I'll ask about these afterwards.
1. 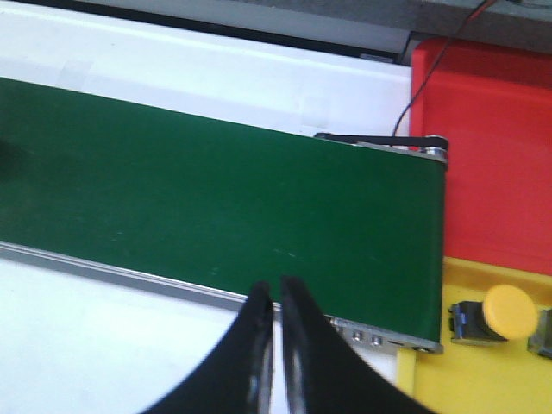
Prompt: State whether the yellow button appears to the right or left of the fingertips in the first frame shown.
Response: right

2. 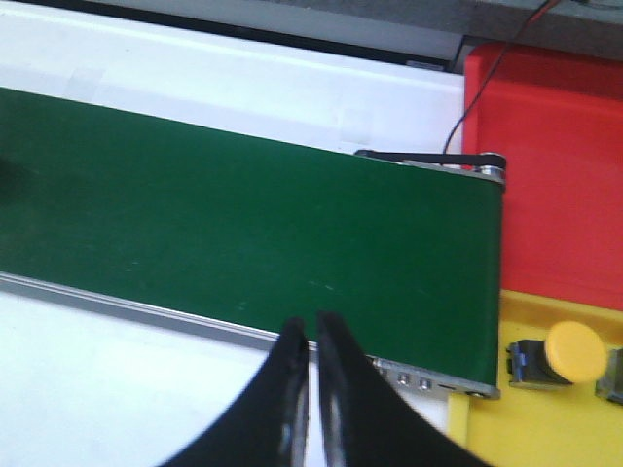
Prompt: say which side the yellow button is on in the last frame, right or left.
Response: right

